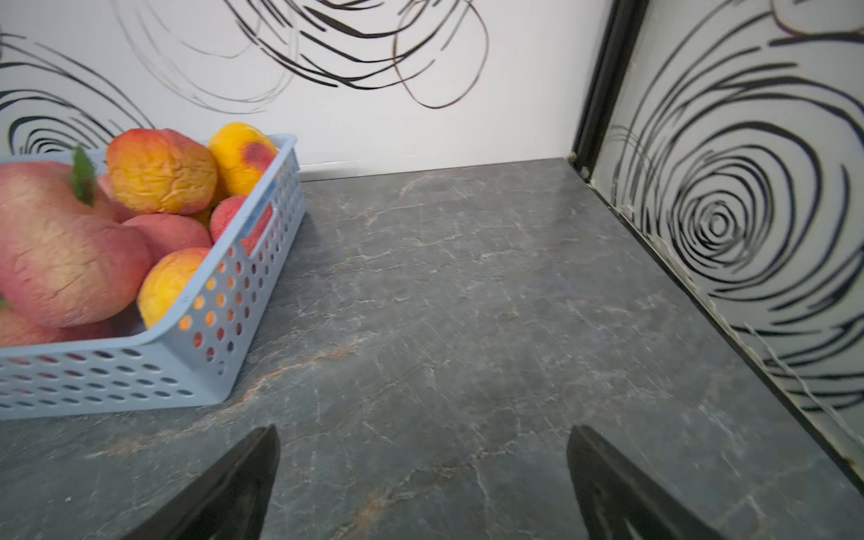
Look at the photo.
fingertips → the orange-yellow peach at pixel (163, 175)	271 millimetres.
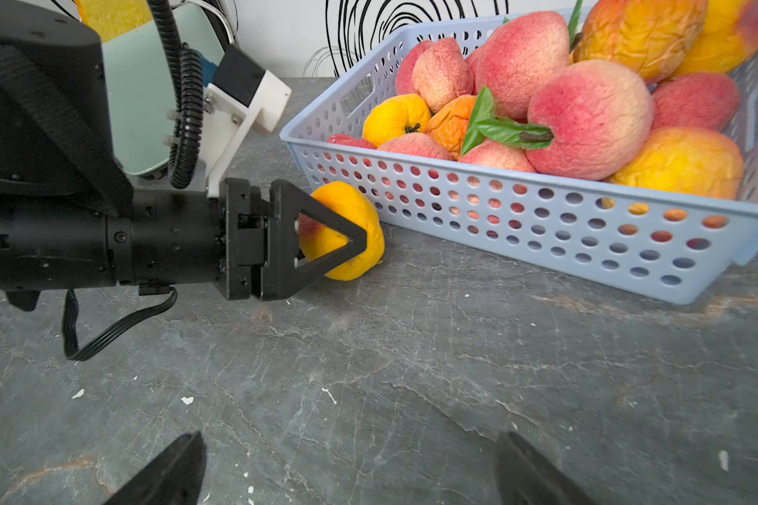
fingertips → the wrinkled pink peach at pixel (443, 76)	324 millimetres.
